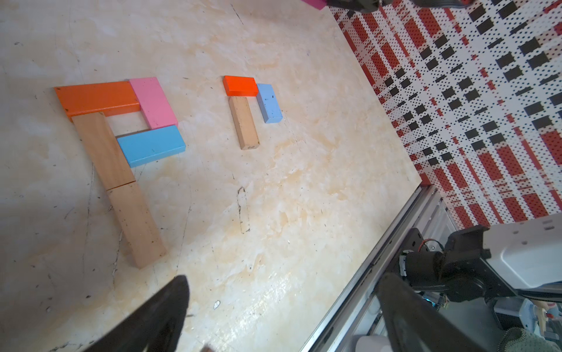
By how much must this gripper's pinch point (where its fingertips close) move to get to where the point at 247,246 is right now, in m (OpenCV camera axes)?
(-0.046, 0.035, 0.153)

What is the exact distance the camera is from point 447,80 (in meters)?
0.483

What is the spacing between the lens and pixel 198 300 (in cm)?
20.5

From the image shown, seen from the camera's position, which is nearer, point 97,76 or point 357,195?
point 97,76

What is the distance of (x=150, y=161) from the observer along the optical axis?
8.57 inches

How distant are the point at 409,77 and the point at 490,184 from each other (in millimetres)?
324

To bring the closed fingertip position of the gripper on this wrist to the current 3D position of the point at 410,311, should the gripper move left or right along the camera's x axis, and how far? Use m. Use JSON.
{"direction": "right", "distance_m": 0.046}

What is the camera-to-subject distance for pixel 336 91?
0.460 meters

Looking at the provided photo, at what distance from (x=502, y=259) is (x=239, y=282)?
12.33 inches

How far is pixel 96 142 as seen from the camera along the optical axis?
7.51 inches

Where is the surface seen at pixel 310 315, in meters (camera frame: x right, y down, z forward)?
(0.035, 0.176, 0.263)

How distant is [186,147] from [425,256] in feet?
1.339

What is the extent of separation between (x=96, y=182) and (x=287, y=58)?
1.191 feet

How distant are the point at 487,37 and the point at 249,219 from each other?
1.967ft

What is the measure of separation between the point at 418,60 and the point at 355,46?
184 millimetres

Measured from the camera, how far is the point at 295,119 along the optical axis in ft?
1.186

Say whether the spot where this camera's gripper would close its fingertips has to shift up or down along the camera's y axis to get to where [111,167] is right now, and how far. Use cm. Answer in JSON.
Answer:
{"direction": "up", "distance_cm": 5.6}

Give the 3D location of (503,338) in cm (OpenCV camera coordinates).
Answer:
(52.6, 37.0, 47.1)

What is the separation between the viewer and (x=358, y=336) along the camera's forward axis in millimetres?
289

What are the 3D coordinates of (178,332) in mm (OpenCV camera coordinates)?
(-47, 67, 89)

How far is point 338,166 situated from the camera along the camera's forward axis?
383 mm

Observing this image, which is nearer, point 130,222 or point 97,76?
point 130,222

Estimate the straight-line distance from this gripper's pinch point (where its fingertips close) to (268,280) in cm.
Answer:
17.2

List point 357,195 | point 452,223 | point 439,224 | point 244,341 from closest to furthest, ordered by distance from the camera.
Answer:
point 244,341 < point 357,195 < point 439,224 < point 452,223

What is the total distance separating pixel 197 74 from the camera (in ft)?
0.936

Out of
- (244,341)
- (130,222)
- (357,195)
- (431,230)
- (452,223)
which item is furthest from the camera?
(452,223)

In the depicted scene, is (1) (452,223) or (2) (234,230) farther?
(1) (452,223)
